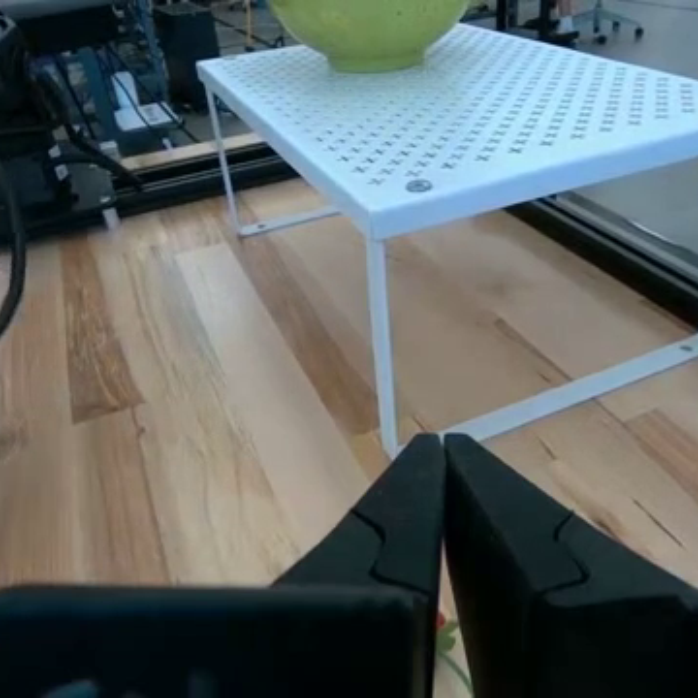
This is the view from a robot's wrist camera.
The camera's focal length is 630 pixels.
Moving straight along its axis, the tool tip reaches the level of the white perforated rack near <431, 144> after 0.20 m.
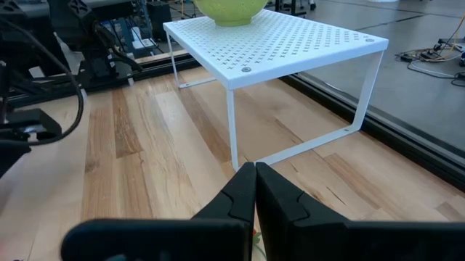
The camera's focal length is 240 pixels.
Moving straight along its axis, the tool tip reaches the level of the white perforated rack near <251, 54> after 0.20 m.
